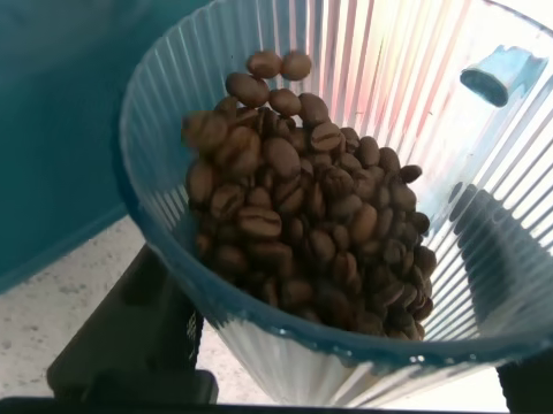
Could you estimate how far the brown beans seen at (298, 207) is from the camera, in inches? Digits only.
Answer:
4.5
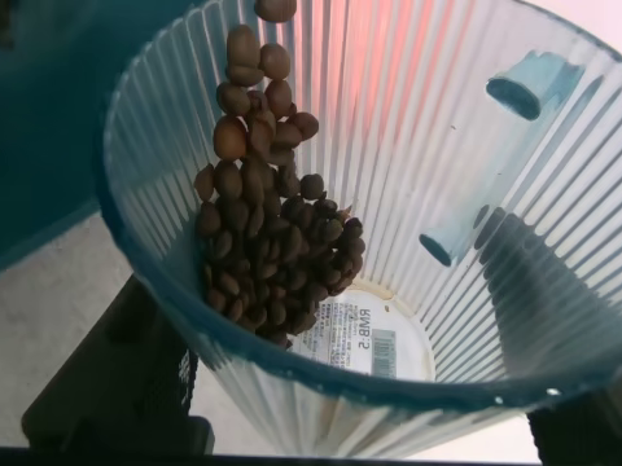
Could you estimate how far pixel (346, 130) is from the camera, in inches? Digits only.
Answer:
5.3
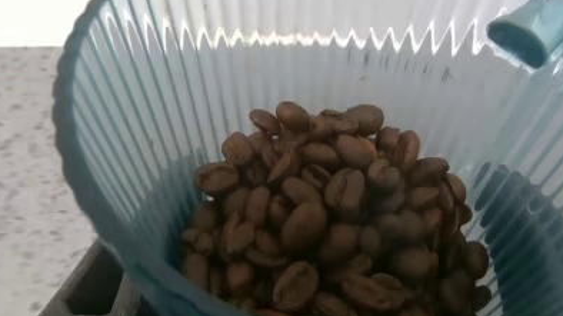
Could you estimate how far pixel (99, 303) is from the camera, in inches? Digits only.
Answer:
3.1
